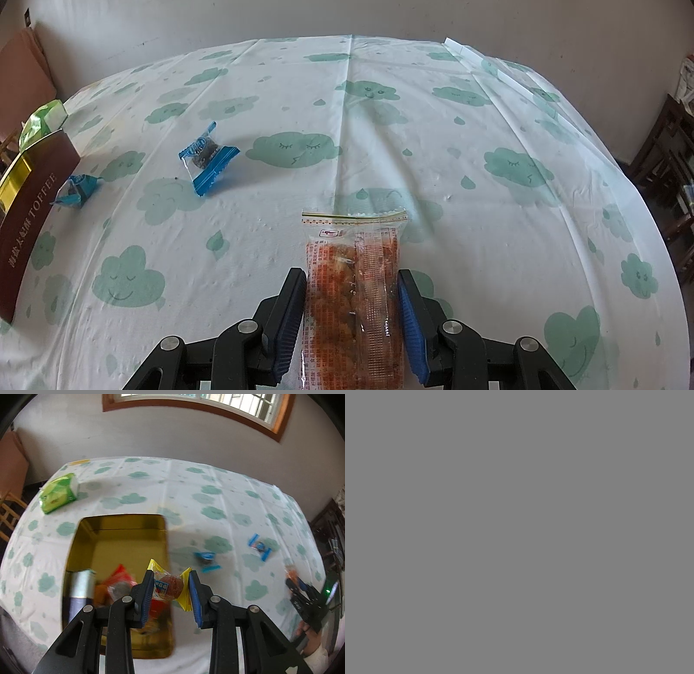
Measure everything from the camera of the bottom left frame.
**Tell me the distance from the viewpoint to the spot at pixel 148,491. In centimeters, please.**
approximately 34.3 cm

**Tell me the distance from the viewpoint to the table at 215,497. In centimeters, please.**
approximately 36.0 cm

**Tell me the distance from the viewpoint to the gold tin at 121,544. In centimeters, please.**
approximately 25.6 cm

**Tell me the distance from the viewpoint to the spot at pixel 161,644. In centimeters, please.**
approximately 17.1 cm

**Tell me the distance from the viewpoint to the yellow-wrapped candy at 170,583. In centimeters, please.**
approximately 11.1 cm

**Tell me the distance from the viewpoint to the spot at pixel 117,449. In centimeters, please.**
approximately 93.8 cm

